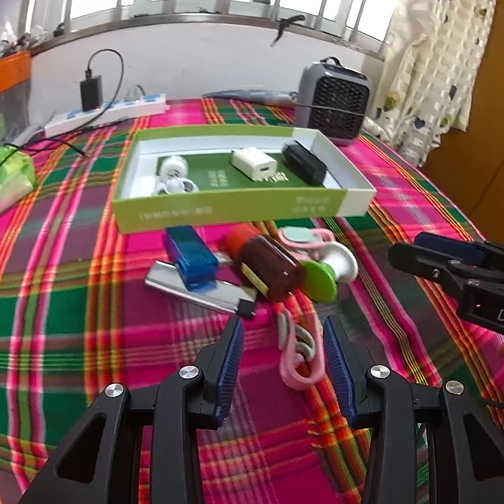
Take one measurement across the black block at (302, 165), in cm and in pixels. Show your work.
True size ≈ 3.2 cm
Opposite edges: (295, 175), (313, 153)
Size in the image = sqrt((313 - 295)^2 + (175 - 153)^2) = 28 px
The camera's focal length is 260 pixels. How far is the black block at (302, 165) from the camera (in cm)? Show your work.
Distance = focal length * true size / size in the image = 260 * 3.2 / 28 = 29.7 cm
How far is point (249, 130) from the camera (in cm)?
29.3
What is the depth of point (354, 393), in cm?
7.0
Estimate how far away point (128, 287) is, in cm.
15.4
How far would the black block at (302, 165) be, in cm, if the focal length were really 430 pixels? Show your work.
Distance = focal length * true size / size in the image = 430 * 3.2 / 28 = 49.1 cm
